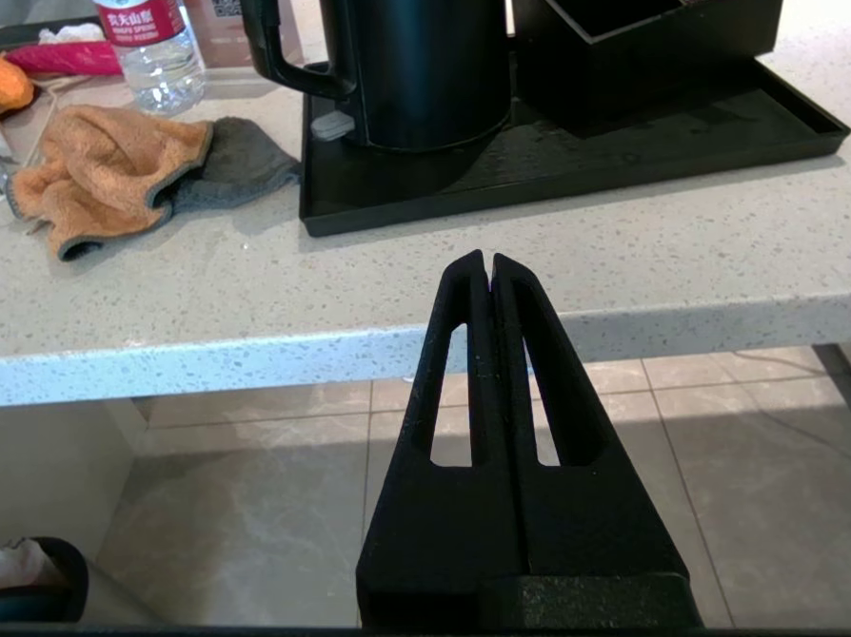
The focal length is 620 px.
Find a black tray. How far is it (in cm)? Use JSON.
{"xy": [741, 122], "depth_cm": 44.4}
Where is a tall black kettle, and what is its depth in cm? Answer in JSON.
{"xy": [415, 82], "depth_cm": 42.2}
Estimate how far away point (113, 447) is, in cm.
132.1
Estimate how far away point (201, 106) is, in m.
0.577
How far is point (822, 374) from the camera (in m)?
1.344
